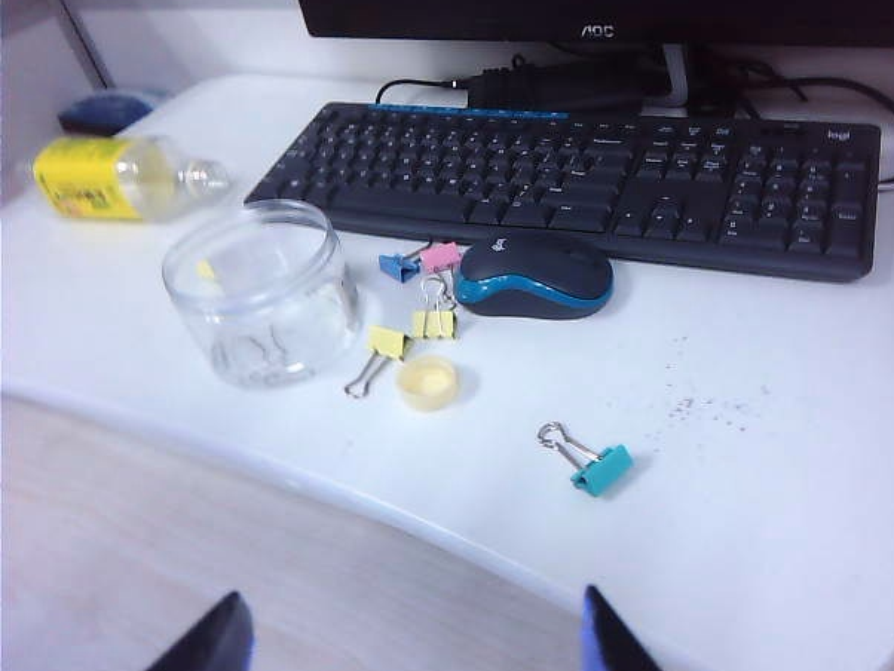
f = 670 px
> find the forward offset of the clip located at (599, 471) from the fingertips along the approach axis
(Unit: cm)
16.9
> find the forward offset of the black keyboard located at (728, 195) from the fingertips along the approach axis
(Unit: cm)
35.6
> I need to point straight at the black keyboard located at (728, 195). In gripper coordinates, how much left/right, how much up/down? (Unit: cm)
15.8 to the right, 6.8 down
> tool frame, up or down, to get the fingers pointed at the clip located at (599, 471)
down
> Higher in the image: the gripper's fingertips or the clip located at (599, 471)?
the clip located at (599, 471)
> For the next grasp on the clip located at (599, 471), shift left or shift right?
right
